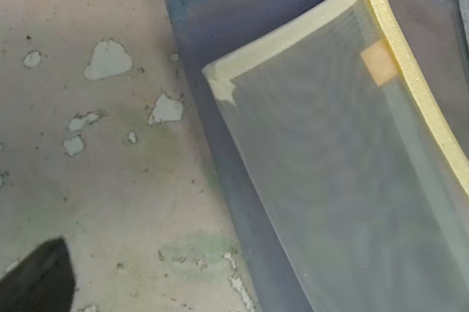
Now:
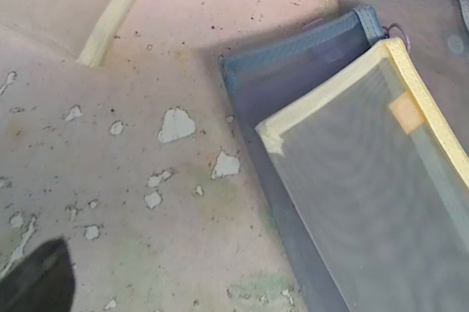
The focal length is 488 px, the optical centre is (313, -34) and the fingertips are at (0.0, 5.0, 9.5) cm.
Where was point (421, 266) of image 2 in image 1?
[383, 229]
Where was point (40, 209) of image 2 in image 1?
out of view
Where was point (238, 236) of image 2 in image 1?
[176, 191]
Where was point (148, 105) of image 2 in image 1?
[74, 34]
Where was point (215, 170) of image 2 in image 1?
[153, 114]
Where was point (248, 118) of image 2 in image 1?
[195, 57]
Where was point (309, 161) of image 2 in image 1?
[265, 109]
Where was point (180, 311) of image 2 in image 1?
[100, 275]
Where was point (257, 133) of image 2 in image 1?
[204, 77]
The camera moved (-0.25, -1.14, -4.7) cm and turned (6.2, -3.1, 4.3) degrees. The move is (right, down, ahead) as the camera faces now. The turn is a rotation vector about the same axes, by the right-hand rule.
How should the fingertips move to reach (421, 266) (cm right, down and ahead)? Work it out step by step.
Same point in image 1: (383, 229)
Lens distortion: small, but non-square pixels can throw off triangulation
Estimated depth ≈ 29.1 cm
Right of the camera ≈ 6.5 cm
Down from the camera ≈ 16.7 cm
From the fingertips = (right, down, depth) − fingertips = (6.5, 16.7, 29.1) − (0.0, 5.0, 9.5) = (6.5, 11.7, 19.6) cm
Between the fingers? no
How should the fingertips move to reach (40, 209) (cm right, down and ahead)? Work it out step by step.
Same point in image 1: out of view, so can't triangulate
Estimated depth ≈ 23.6 cm
Right of the camera ≈ -13.2 cm
Down from the camera ≈ 11.0 cm
From the fingertips = (right, down, depth) − fingertips = (-13.2, 11.0, 23.6) − (0.0, 5.0, 9.5) = (-13.2, 6.0, 14.1) cm
Between the fingers? no
